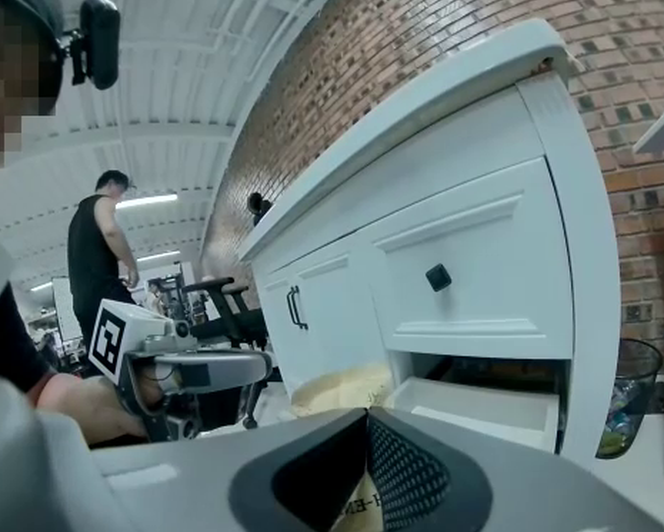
Check: pixel (549, 273) nearer than 0.062 meters to camera?
A. No B. Yes
-> A. No
Guess how far pixel (514, 263) is from the lens.
A. 0.054 meters B. 0.099 meters C. 0.327 meters D. 0.180 meters
-> D. 0.180 meters
Range to pixel (272, 150)?
A. 0.865 meters B. 1.698 meters
-> B. 1.698 meters
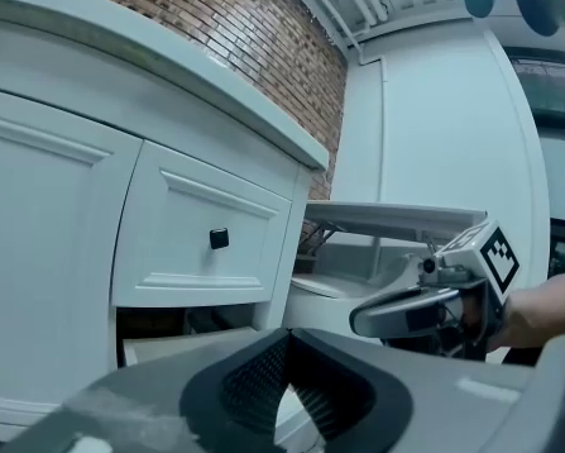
Check: pixel (137, 349) nearer than 0.1 meters to camera?
A. Yes B. No
-> B. No
Guess how far pixel (355, 211) is from the lens.
A. 0.906 meters B. 0.602 meters
-> B. 0.602 meters
Range to pixel (383, 123)?
A. 1.153 meters B. 2.181 meters
-> A. 1.153 meters
